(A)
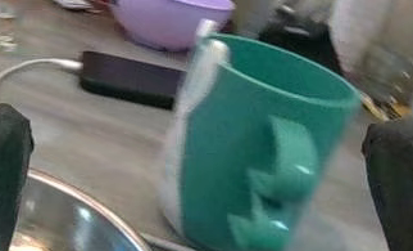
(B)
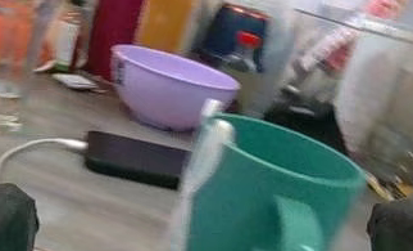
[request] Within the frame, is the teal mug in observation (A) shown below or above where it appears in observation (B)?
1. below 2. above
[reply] 2
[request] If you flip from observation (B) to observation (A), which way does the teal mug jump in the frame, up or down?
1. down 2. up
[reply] 2
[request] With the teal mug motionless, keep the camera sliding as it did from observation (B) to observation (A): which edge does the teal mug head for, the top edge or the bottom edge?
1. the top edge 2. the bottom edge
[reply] 1
